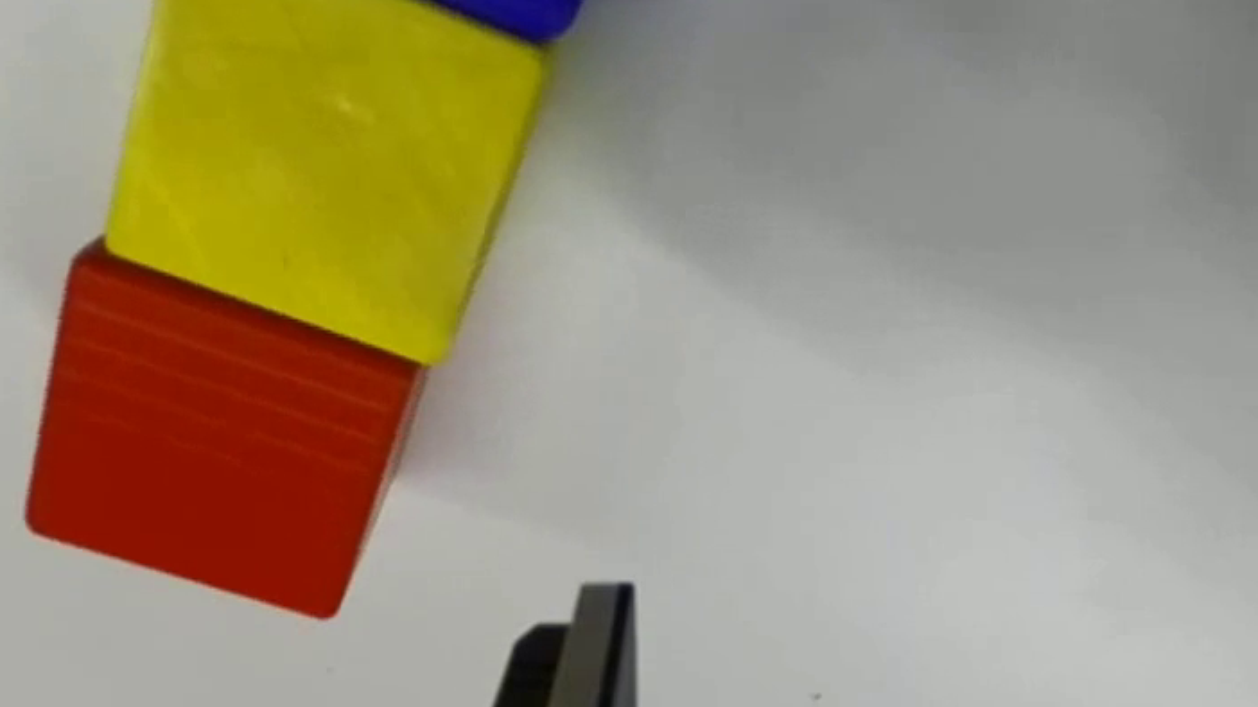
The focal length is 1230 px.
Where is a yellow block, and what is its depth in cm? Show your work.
Location: (332, 115)
Edge pixels: (140, 73), (501, 203)
Span in the image = √((501 − 140)² + (203 − 73)²) = 384 px
True span ≈ 5.0 cm
Distance = focal length × true span / span in the image = 1230 × 5.0 / 384 = 16.0 cm
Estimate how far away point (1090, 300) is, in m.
0.237
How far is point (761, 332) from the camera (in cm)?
23.7
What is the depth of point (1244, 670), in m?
0.280
